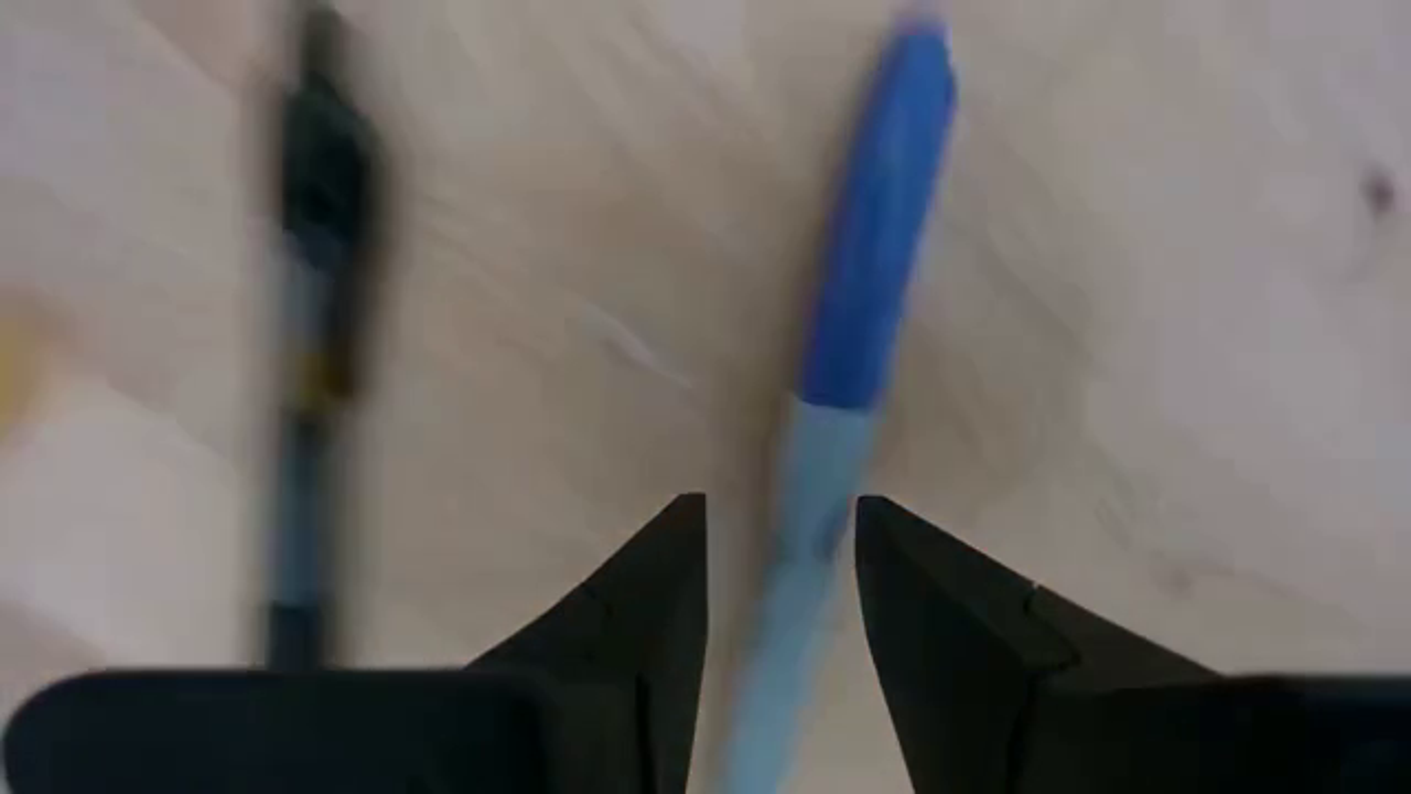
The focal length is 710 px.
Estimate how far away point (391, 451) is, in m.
0.113
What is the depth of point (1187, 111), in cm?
9.7
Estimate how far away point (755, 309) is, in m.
0.106
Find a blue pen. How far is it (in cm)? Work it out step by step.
Pixel: (849, 287)
Edges: (795, 394), (876, 415)
Size in the image = sqrt((876 - 795)^2 + (415 - 394)^2) = 84 px
True size: about 1.3 cm
Distance = focal length * true size / size in the image = 710 * 1.3 / 84 = 11.0 cm
